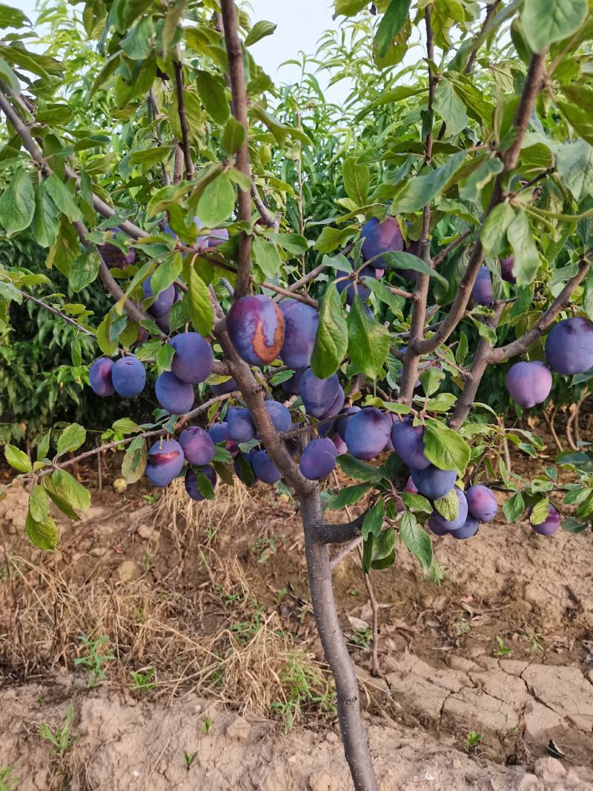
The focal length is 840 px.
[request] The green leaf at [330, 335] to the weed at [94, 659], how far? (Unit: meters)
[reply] It's about 1.02 m.
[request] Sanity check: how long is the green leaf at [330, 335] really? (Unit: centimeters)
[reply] It's about 7 cm long.
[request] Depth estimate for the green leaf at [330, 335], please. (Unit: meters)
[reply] 0.60 m from the camera.
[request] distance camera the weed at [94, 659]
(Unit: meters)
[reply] It's roughly 1.41 m from the lens.
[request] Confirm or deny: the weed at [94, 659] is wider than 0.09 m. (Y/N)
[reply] N
